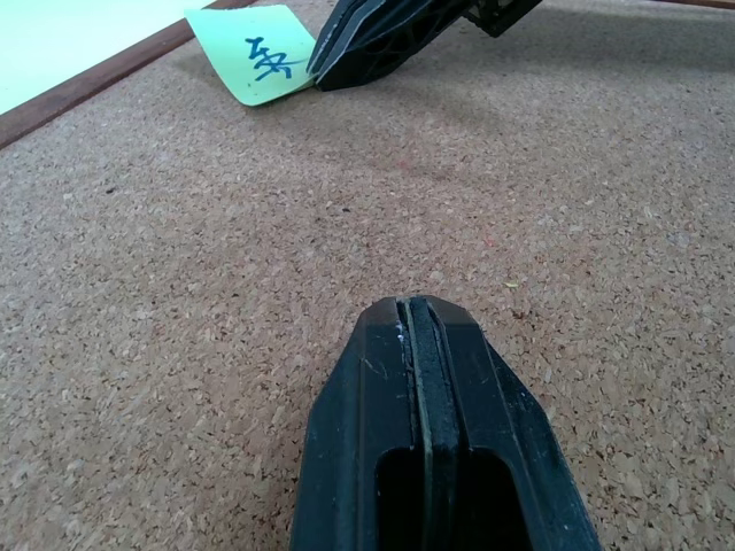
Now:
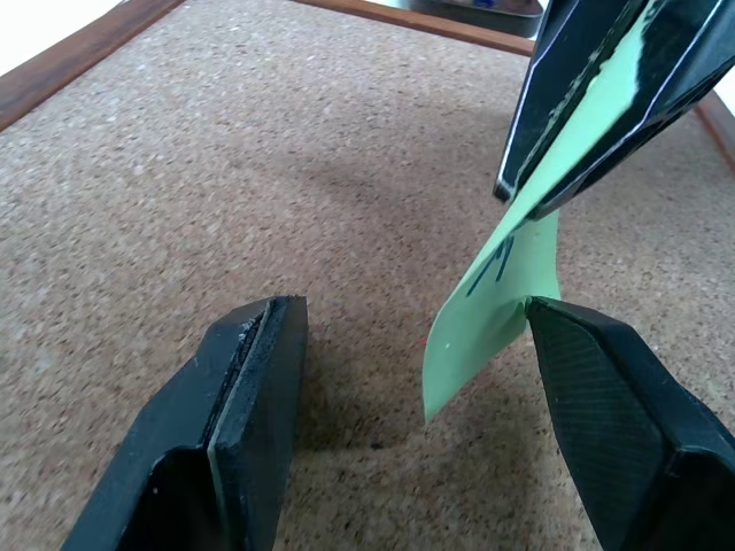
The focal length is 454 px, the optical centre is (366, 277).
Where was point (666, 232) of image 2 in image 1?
[666, 115]
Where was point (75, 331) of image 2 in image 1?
[183, 146]
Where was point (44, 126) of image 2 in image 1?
[188, 51]
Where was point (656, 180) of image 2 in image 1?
[681, 80]
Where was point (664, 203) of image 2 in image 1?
[678, 95]
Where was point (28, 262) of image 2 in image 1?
[165, 115]
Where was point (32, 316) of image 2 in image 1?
[163, 138]
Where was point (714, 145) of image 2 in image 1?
out of view
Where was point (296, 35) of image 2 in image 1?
out of view
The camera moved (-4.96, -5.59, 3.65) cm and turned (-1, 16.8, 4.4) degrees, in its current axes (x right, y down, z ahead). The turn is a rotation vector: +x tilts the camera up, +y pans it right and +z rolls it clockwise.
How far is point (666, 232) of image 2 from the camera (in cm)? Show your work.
Same point in image 1: (666, 115)
Lens distortion: small
Without the rotation = (666, 115) rotated by (1, -16.8, -4.4) degrees = (492, 112)
Parallax in x = 492 − 666 = -174 px
Pixels from centre = 492 − 366 = 126 px
Depth = (focal length × move right − pixels from centre × move ahead) ÷ parallax = (454 × (-4.96) − 126 × 3.65) ÷ (-174) = (-2251.84 − 459.9) ÷ (-174) = -2711.74 ÷ (-174) = 15.6 cm
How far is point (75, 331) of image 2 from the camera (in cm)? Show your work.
Same point in image 1: (183, 146)
Lens distortion: small
Without the rotation = (183, 146) rotated by (1, -16.8, -4.4) degrees = (-13, 134)
Parallax in y = 134 − 331 = -197 px
Pixels from centre = 134 − 277 = -143 px
Depth = (focal length × move down − pixels from centre × move ahead) ÷ parallax = (454 × (-5.59) − (-143) × 3.65) ÷ (-197) = (-2537.86 − (-521.95)) ÷ (-197) = -2015.91 ÷ (-197) = 10.2 cm
